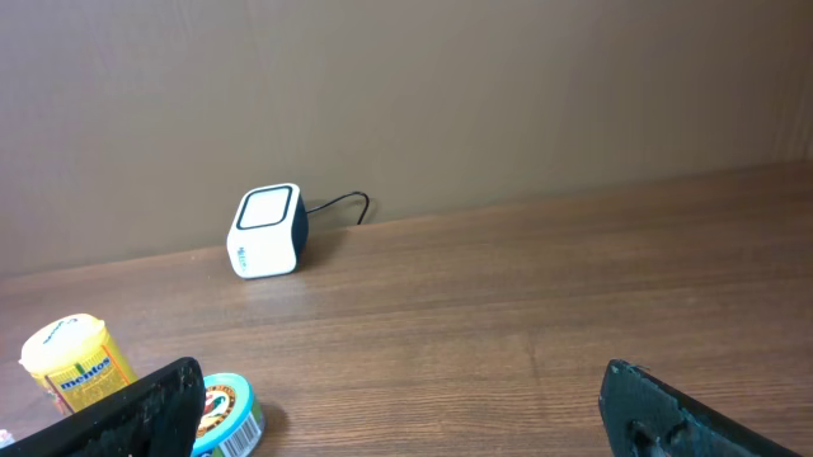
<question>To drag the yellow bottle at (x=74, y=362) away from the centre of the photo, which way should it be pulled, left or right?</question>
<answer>left</answer>
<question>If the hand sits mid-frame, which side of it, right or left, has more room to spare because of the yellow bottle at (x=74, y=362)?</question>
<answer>right</answer>
